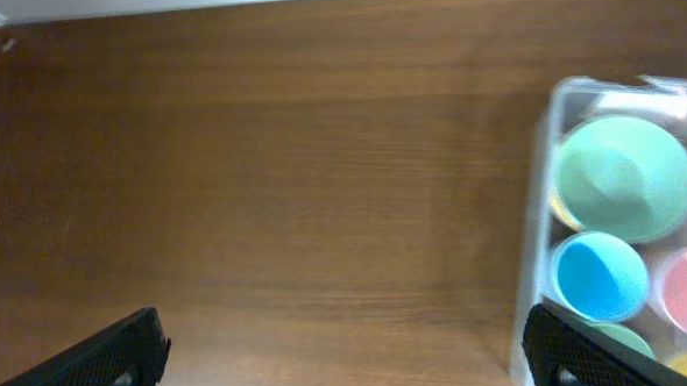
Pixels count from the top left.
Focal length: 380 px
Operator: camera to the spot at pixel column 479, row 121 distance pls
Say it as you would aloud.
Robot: forty-five centimetres
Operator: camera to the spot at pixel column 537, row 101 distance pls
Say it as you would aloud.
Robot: forty-four centimetres
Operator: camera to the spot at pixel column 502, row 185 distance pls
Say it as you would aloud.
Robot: forty-four centimetres
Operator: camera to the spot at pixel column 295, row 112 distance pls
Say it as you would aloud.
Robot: fifty centimetres
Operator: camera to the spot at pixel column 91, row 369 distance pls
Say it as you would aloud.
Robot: seven centimetres
